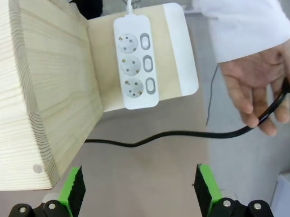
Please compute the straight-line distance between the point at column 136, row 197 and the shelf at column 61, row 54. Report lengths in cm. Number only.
44.4
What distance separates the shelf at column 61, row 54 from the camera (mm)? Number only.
220
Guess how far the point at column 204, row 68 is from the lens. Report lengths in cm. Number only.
143.0
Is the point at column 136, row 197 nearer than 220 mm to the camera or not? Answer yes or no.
No.
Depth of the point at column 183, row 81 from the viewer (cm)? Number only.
42.3
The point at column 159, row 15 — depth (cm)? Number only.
39.7
